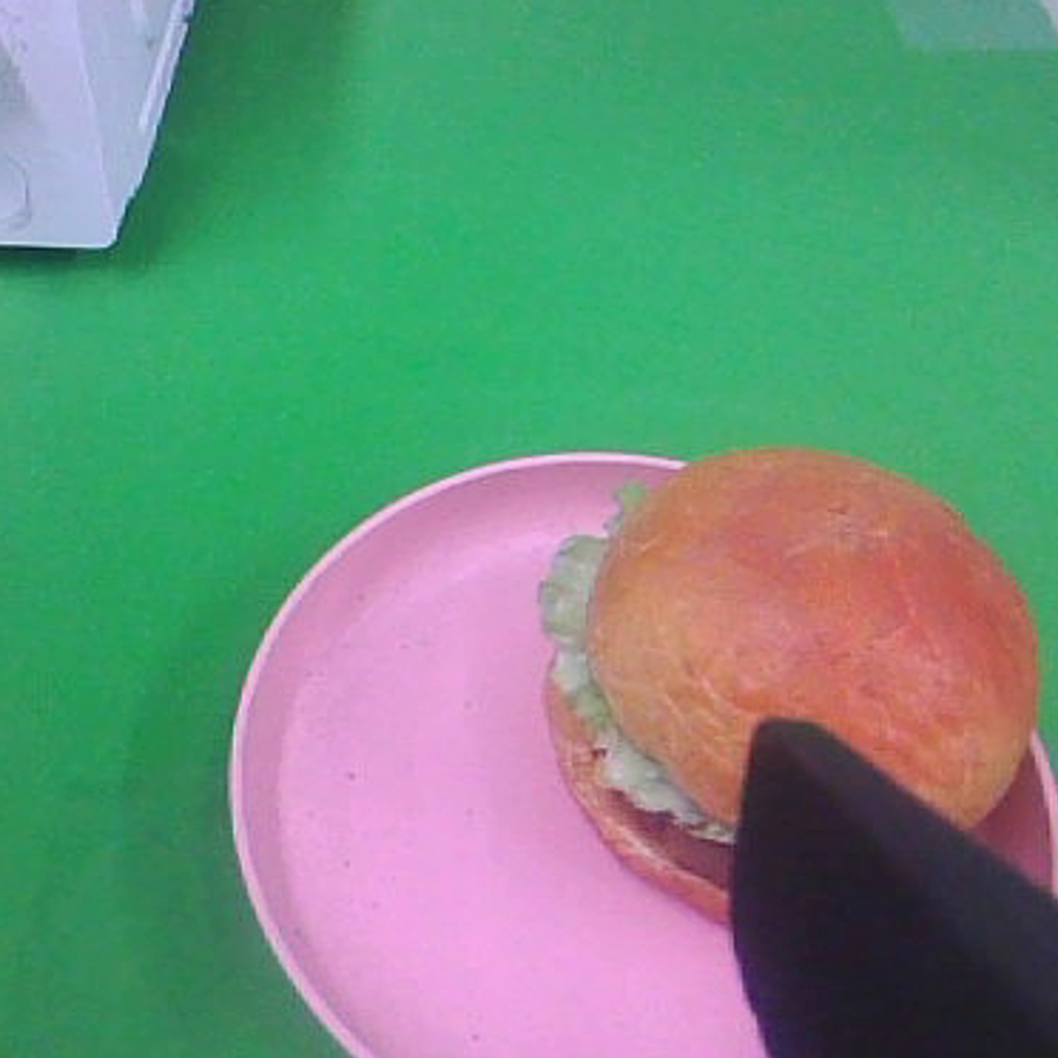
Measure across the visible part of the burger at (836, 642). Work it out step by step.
Real size ≈ 12.0 cm
Edge pixels: (554, 749), (1012, 577)
Size in pixels = √((1012 - 554)² + (749 - 577)²) = 489 px
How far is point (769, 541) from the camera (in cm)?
31.5
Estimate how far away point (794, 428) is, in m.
0.480
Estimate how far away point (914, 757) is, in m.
0.291
